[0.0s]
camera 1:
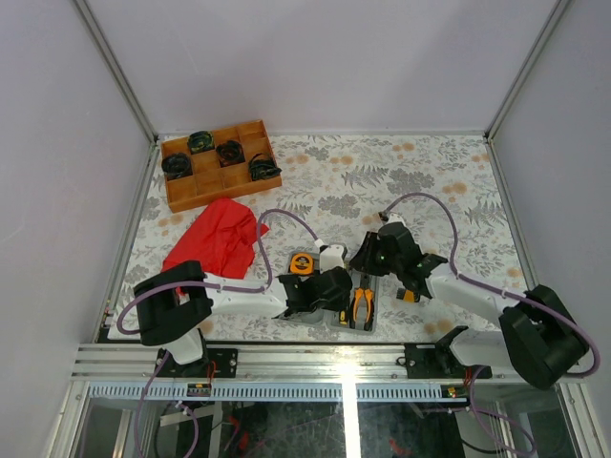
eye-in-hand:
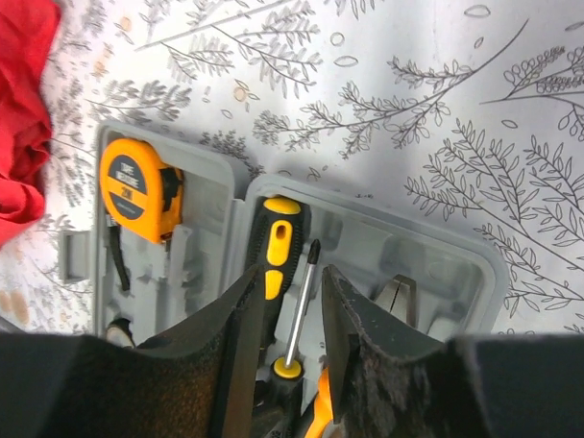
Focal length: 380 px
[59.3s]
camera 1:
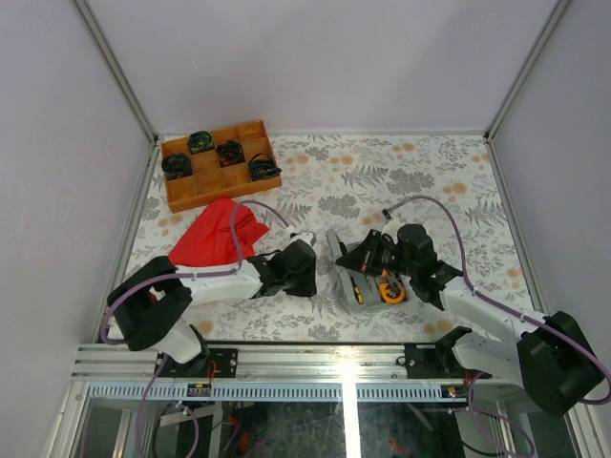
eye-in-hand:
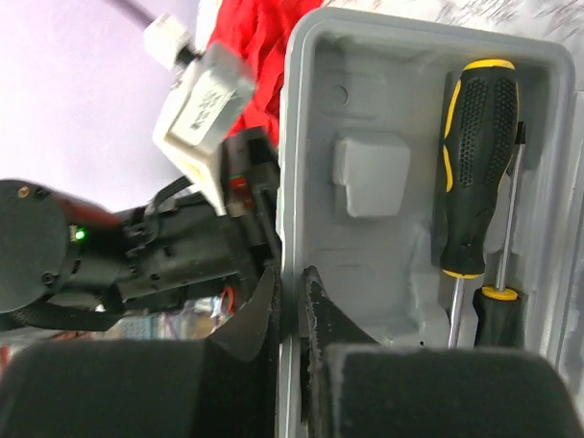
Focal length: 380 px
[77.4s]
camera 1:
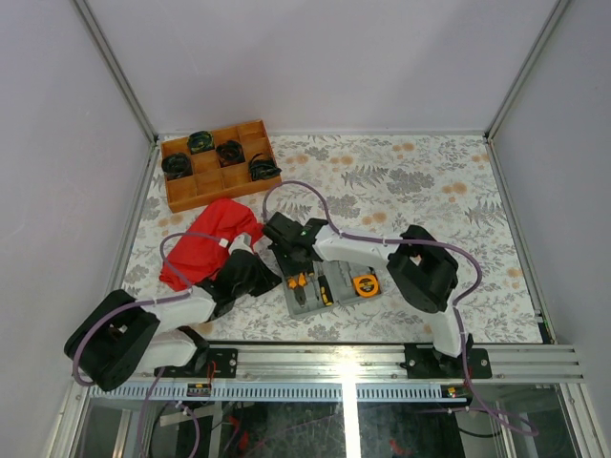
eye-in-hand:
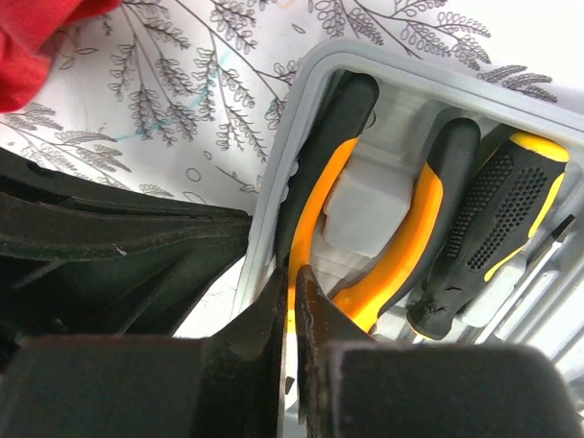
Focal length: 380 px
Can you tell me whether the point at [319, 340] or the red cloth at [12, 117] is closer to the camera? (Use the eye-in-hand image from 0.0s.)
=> The point at [319, 340].
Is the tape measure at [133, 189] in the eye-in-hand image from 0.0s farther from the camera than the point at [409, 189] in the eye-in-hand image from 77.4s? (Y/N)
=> Y.
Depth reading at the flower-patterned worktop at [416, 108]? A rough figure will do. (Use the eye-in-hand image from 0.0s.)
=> ~0.16 m.
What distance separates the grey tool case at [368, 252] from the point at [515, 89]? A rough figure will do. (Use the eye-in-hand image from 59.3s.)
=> ~0.08 m.
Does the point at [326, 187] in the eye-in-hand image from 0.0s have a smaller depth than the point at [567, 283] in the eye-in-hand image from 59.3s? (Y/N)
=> N.
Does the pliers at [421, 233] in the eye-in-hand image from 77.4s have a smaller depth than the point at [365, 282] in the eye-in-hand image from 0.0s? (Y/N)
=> Y.
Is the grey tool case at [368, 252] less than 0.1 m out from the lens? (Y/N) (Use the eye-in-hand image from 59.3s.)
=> N.
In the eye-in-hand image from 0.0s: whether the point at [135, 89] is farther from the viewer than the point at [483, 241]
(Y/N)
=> Y.
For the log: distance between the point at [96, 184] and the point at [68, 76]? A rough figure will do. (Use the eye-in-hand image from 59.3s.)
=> ~0.19 m.
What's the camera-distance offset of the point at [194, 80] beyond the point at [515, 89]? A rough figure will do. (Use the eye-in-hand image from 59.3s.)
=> ~0.03 m.
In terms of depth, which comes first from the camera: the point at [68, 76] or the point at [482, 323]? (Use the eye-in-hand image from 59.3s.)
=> The point at [482, 323].
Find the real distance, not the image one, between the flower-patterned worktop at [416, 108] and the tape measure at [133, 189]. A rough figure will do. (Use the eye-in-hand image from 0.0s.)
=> ~0.17 m.
